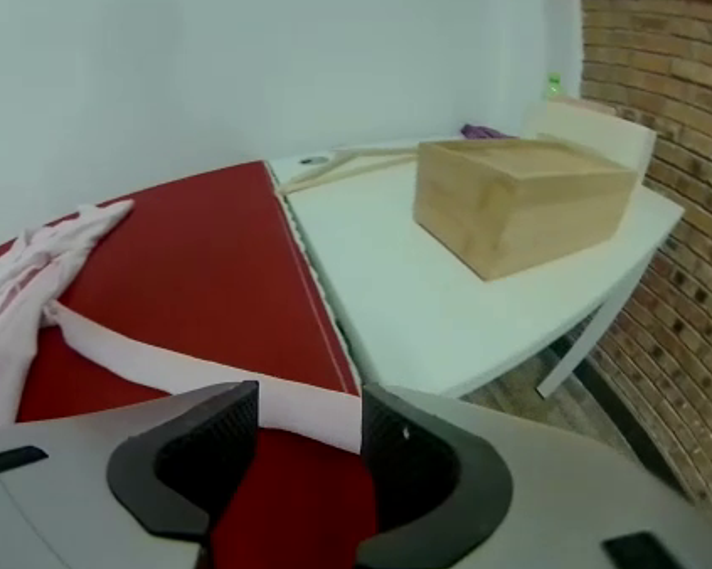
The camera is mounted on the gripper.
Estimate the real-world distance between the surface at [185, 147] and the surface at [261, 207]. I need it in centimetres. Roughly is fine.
Approx. 39 centimetres
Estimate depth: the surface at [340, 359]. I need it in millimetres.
Approx. 146 millimetres
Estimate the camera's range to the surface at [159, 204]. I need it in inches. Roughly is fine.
Approx. 14 inches
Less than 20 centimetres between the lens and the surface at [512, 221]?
Yes
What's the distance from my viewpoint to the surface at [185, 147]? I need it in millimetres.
Approx. 469 millimetres
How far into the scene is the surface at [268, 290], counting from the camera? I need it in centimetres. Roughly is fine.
Approx. 19 centimetres
